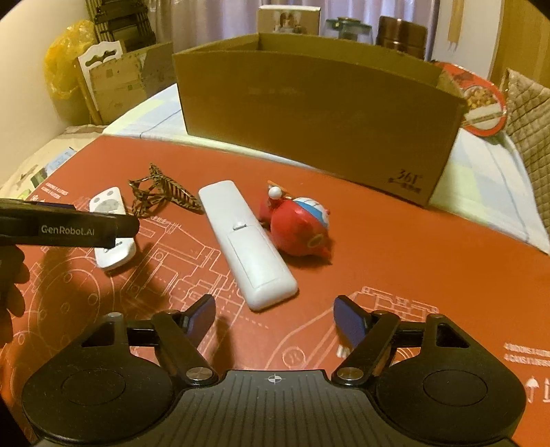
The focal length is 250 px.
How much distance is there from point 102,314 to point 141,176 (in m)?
0.182

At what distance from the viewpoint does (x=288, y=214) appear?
0.181 meters

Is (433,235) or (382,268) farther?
(433,235)

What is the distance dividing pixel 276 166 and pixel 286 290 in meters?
0.162

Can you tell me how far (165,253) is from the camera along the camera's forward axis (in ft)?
0.681

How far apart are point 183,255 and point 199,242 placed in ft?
0.062

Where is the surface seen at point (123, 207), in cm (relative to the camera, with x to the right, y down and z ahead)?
(-15.3, -3.0, 22.7)

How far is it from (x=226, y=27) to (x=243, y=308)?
167.3cm

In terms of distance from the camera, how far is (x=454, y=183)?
0.272 meters

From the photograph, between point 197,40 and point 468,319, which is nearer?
point 468,319

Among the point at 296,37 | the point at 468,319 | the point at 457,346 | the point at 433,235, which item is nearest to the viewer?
the point at 457,346

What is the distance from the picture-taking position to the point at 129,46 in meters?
1.157

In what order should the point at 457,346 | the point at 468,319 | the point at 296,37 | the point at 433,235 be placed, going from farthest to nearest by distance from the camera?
the point at 296,37
the point at 433,235
the point at 468,319
the point at 457,346

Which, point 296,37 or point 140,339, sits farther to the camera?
point 296,37

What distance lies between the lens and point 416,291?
18.2cm

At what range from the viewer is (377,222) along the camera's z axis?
23.0 centimetres

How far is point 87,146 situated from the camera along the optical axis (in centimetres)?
35.6

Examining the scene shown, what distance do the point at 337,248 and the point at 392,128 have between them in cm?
12.1

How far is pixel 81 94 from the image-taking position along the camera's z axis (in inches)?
36.89

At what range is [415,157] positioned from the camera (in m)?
0.209

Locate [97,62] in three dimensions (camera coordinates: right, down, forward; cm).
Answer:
(-96.5, -95.4, 89.9)

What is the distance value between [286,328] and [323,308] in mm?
30

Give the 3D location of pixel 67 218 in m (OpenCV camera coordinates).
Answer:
(-0.120, -0.011, 0.113)
